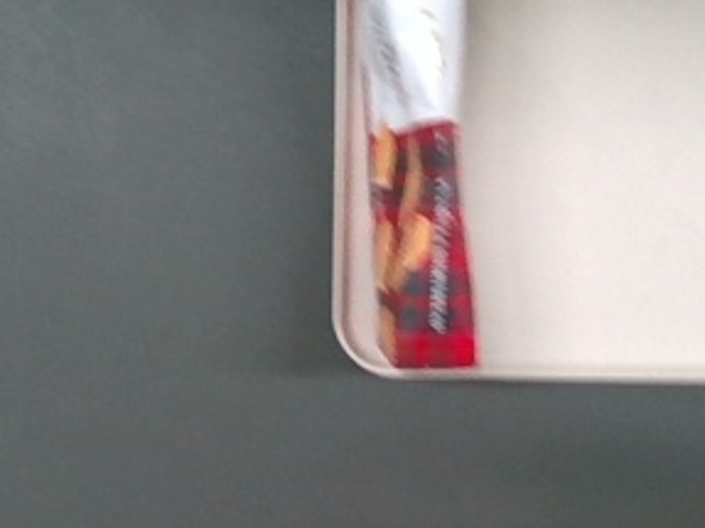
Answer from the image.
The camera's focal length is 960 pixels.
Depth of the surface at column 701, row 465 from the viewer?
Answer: I'd say 57.4 centimetres.
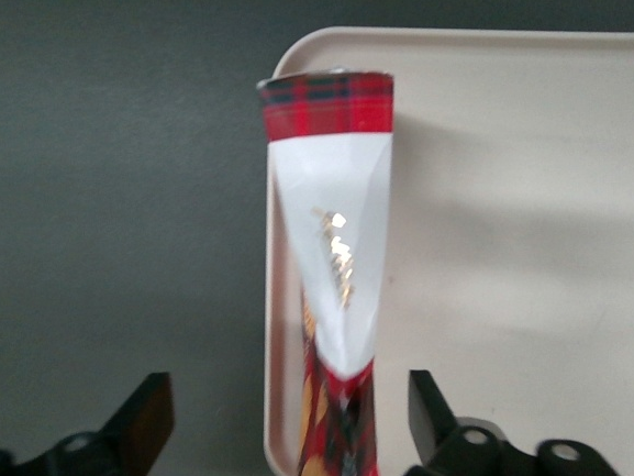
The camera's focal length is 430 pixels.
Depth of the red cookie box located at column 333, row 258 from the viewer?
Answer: I'd say 12.7 centimetres.
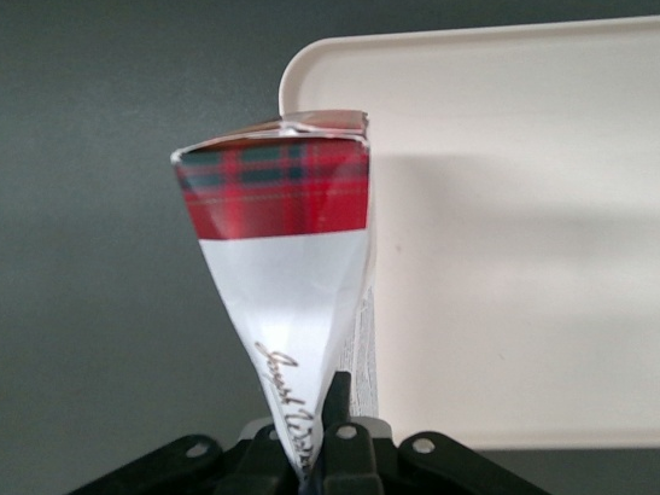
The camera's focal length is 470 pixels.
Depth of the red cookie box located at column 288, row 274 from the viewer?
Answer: I'd say 10.9 centimetres.
